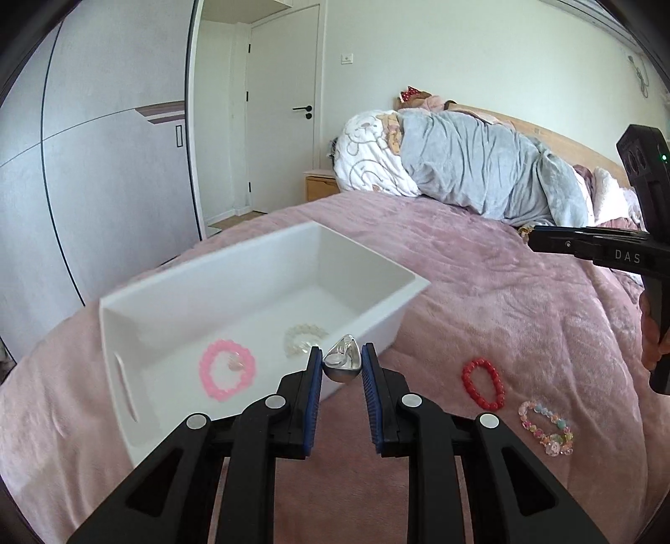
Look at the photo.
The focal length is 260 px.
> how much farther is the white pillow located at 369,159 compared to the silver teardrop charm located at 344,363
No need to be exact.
32 in
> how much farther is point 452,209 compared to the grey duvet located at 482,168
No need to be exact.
5 in
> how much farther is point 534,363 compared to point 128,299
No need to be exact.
3 in
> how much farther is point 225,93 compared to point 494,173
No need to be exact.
36 in
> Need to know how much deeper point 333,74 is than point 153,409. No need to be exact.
49 in
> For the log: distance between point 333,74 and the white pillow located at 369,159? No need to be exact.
48 in
